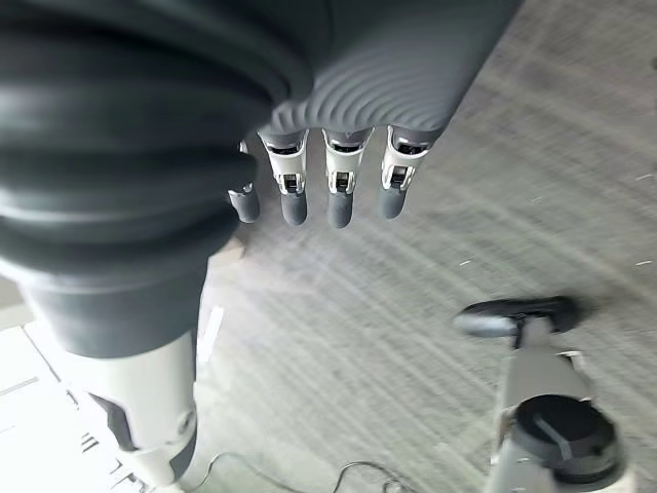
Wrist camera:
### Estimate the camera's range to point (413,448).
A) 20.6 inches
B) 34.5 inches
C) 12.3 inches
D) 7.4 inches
B)

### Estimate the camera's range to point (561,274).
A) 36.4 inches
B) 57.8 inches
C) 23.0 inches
C)

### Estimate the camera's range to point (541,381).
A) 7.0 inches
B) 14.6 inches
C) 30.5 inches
B)

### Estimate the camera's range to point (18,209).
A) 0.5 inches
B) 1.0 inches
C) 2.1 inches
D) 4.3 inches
C)

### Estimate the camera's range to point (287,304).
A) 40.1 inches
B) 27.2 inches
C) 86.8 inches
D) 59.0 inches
A)

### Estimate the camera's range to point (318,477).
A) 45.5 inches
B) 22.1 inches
A)

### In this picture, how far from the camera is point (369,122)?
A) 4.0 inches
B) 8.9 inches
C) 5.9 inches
A)

